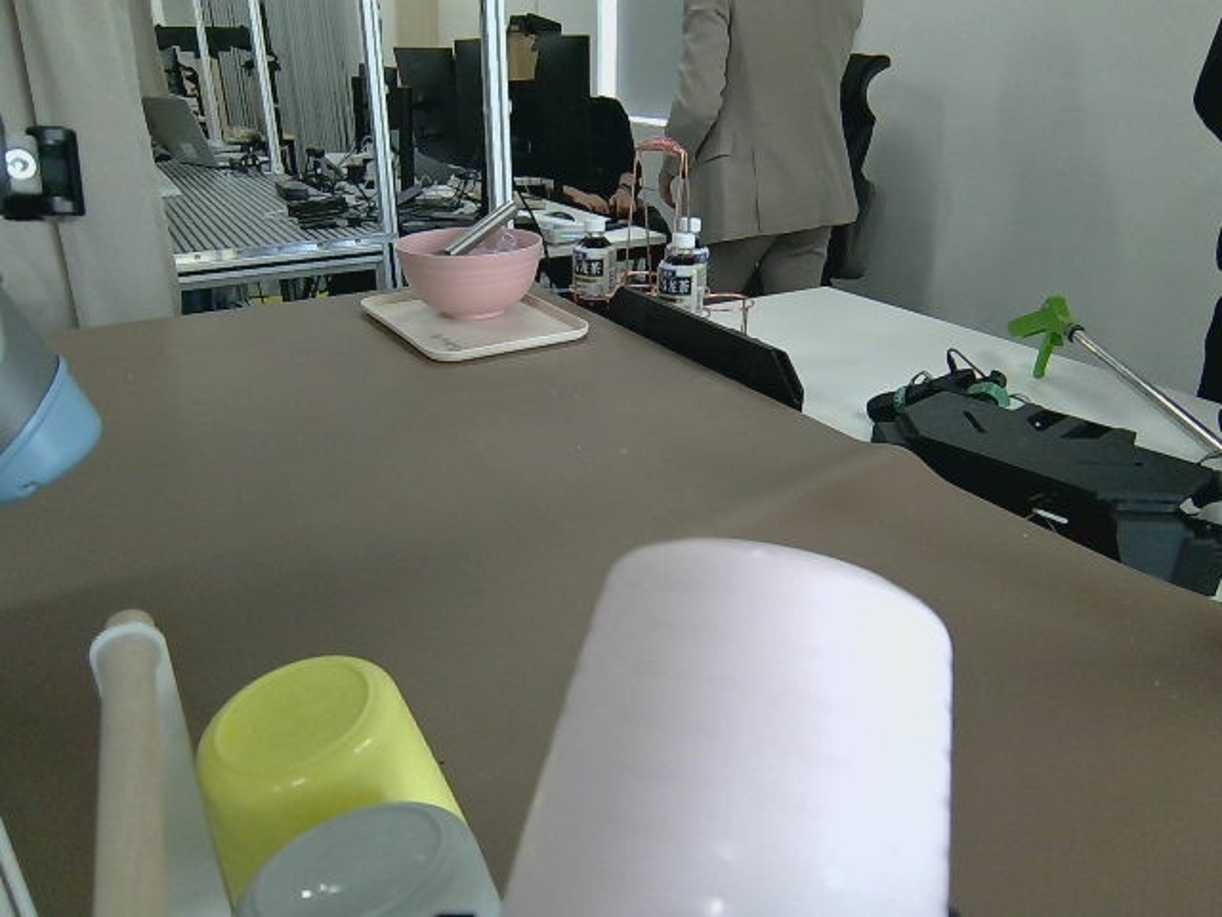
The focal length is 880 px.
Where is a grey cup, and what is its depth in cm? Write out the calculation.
Pixel: (373, 870)
Edge pixels: (270, 859), (484, 859)
Size in the image = 484 - 270 = 214 px
True size ≈ 5.1 cm
Depth = focal length · true size / size in the image = 880 · 5.1 / 214 = 21.0 cm
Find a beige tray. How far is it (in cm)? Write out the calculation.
Pixel: (545, 331)
Edge pixels: (379, 324), (587, 334)
Size in the image = √((587 - 379)² + (334 - 324)²) = 208 px
True size ≈ 27.5 cm
Depth = focal length · true size / size in the image = 880 · 27.5 / 208 = 116.3 cm
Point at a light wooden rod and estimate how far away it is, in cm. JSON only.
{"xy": [134, 784], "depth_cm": 21.2}
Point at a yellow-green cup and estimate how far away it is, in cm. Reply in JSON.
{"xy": [316, 755], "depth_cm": 23.7}
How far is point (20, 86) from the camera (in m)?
1.389
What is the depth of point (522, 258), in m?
1.142
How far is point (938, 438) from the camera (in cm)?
78.4
